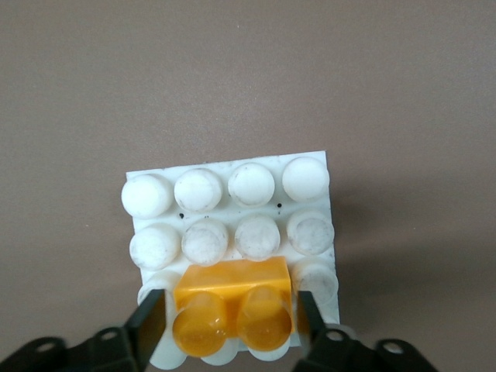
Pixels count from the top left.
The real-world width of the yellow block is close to 56mm.
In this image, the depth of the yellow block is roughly 153mm.
